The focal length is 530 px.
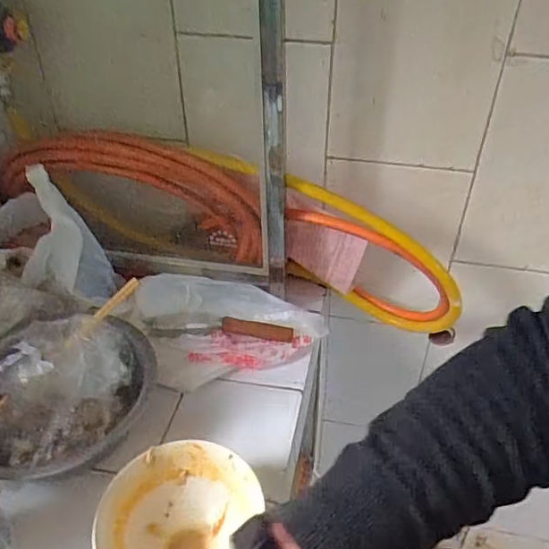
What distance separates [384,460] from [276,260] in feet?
1.86

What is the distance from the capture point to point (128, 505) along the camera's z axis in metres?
0.50

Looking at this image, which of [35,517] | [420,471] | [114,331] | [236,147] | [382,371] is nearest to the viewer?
[420,471]

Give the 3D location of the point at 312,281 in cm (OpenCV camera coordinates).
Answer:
(6.2, 1.1, 85.2)

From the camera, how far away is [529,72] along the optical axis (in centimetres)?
64.2

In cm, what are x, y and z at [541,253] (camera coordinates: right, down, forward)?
(39.8, -3.1, 78.1)

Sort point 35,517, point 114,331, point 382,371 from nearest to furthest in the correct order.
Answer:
point 35,517 < point 114,331 < point 382,371

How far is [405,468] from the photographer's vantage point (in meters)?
0.28

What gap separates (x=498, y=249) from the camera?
0.79m

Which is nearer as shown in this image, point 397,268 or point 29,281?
point 29,281

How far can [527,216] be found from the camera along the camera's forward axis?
2.480 feet

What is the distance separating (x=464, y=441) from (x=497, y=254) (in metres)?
0.57

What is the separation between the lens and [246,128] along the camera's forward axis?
105.2 centimetres

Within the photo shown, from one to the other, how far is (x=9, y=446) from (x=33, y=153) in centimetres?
39.4

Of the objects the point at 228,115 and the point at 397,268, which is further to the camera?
the point at 228,115

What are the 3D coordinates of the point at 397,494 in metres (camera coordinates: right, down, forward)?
(0.065, 0.117, 0.276)

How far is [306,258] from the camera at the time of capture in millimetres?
803

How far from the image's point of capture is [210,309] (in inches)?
30.66

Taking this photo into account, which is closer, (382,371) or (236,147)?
(382,371)

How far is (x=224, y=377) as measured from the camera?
2.276 feet

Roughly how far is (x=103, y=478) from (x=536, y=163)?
683mm

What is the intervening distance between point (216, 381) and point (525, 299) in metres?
0.51

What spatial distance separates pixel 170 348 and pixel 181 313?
2.37 inches
